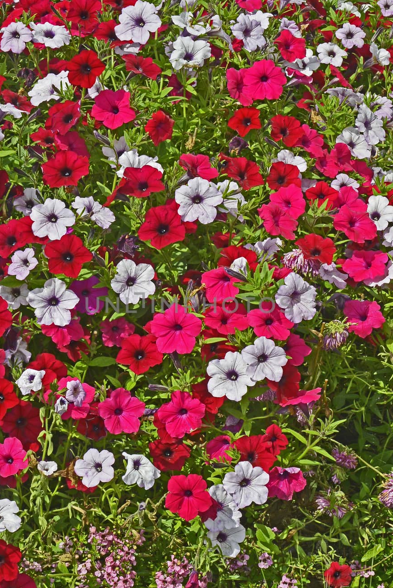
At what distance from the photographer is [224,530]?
2.66 m

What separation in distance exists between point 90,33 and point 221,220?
1261 mm

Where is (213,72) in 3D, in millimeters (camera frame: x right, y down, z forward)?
(89, -1139, 3728)

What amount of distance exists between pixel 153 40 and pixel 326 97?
0.93m

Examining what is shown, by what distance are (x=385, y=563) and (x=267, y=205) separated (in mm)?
1532

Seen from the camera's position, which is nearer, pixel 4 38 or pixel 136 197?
pixel 136 197

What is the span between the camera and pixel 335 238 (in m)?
3.26

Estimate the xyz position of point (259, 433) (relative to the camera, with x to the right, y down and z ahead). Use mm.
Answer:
(254, 567, 2926)

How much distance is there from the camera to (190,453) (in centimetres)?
288

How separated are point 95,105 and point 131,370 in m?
1.22

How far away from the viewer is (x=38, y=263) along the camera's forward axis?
3.06 metres

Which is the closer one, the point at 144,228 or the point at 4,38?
the point at 144,228

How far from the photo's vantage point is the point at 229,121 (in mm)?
3450

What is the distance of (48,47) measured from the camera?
11.8ft

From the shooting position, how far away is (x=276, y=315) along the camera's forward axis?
281cm

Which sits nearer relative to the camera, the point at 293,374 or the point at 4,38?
the point at 293,374

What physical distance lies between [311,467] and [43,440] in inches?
42.9

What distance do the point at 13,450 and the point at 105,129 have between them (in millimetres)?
1562

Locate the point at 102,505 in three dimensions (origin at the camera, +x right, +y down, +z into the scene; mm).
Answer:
(-373, 842, 2857)

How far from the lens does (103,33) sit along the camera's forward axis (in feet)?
11.7

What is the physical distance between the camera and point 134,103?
335 cm
